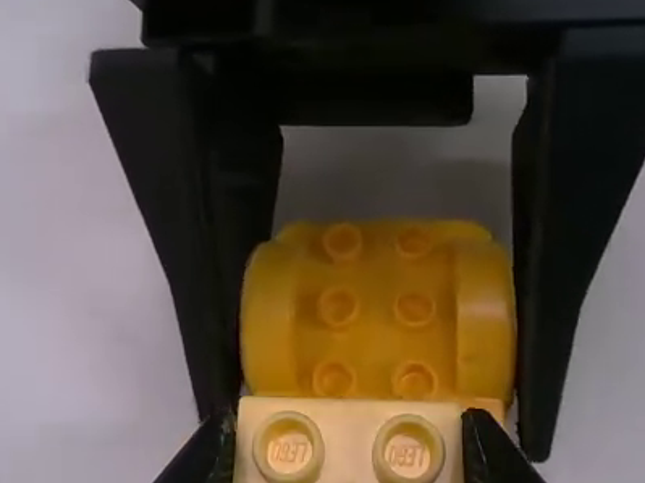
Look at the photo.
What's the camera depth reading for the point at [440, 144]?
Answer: 182 mm
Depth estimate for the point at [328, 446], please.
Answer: 88 mm
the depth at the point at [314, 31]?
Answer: 103 mm
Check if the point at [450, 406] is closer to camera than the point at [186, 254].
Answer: yes
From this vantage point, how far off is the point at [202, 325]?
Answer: 125 mm
